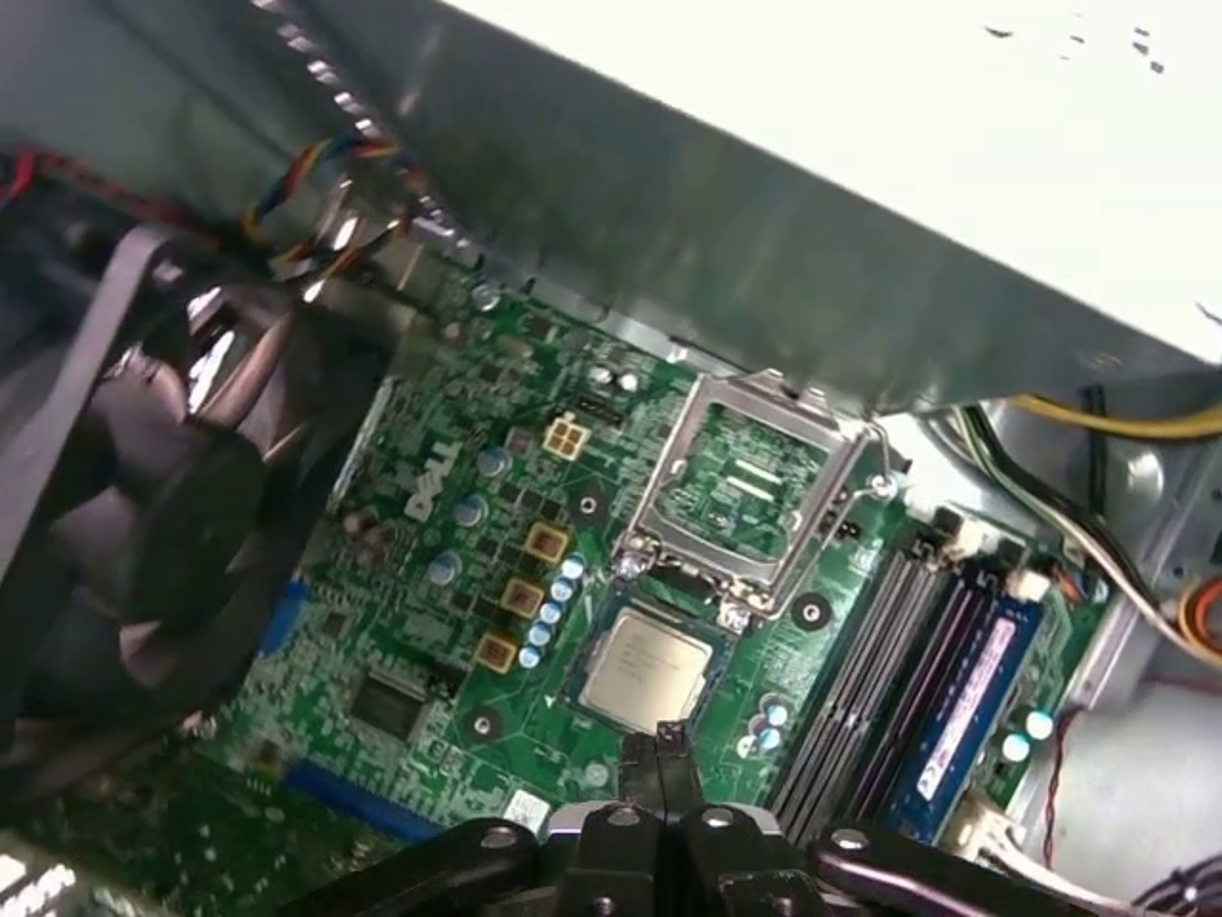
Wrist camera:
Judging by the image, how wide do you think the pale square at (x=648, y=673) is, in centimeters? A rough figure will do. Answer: 3 cm
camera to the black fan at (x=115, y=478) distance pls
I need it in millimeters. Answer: 118 mm
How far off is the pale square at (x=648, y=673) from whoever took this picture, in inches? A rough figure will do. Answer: 9 in
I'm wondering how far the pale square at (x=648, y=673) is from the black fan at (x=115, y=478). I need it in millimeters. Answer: 152 mm
